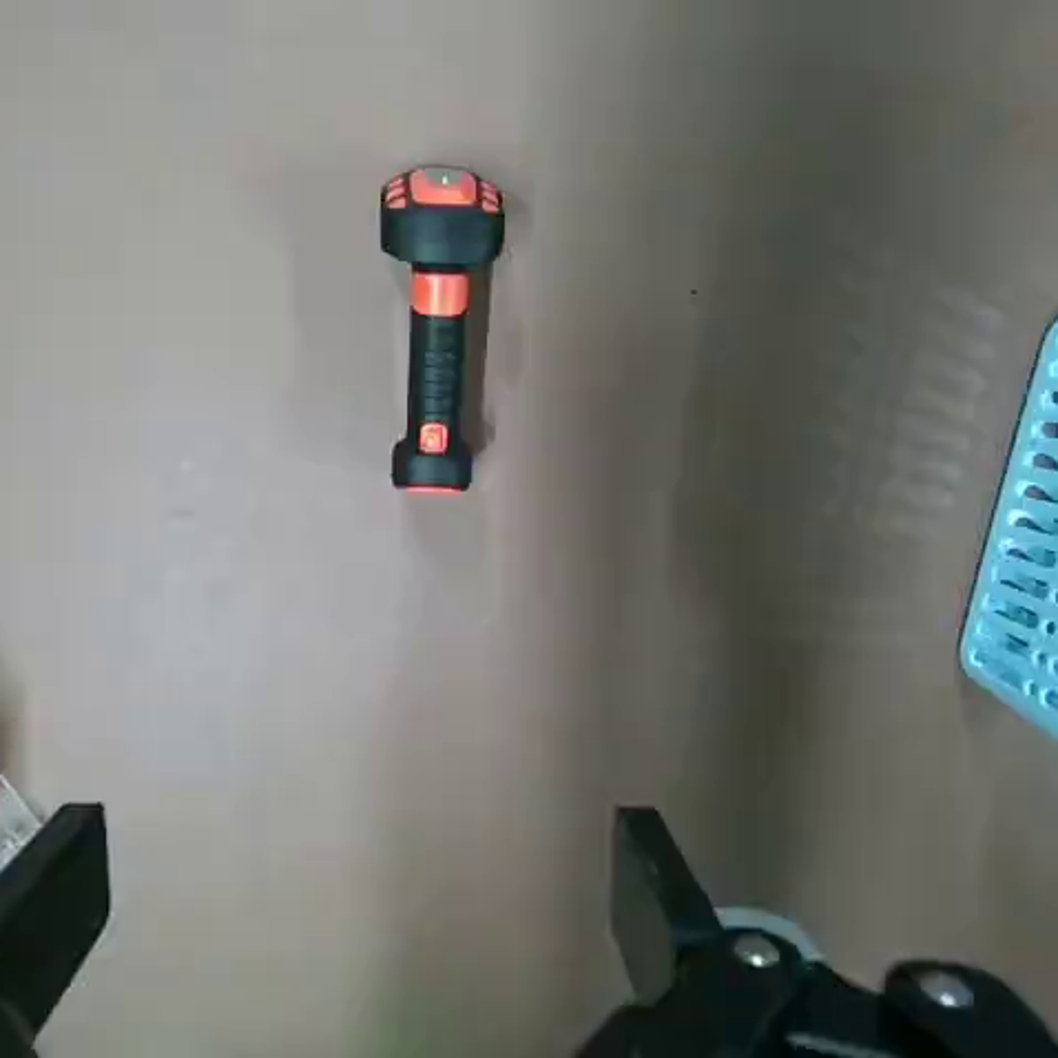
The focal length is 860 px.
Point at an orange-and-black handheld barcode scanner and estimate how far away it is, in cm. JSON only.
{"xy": [443, 215], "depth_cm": 46.6}
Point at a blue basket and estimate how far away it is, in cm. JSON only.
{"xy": [1039, 631], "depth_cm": 52.8}
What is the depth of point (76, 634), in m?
0.594
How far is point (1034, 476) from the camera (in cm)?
54.0
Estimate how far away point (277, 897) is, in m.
0.632
